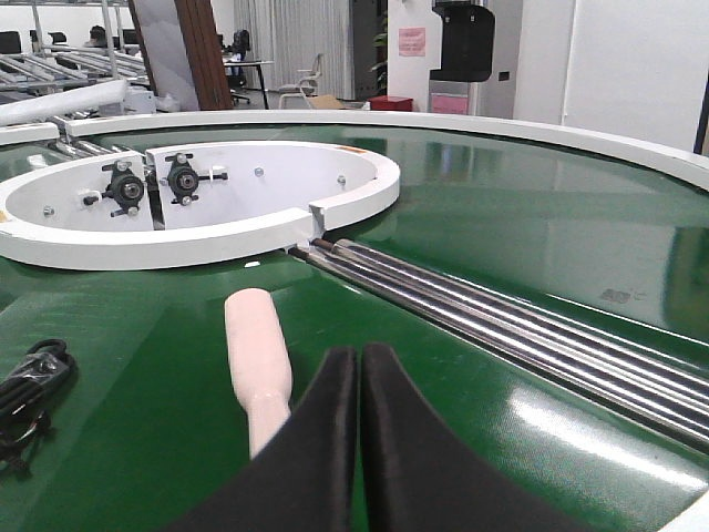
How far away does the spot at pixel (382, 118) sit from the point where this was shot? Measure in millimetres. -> 1620 mm.
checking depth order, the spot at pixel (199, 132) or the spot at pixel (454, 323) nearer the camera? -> The spot at pixel (454, 323).
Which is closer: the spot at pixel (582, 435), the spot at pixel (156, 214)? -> The spot at pixel (582, 435).
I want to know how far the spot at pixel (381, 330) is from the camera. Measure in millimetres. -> 492 mm.
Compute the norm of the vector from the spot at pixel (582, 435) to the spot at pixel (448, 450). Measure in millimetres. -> 329 mm.
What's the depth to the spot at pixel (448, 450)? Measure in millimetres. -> 76 mm.
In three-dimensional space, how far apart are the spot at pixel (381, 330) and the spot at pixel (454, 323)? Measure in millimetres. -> 69 mm.
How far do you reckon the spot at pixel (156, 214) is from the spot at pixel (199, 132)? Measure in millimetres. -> 532 mm.
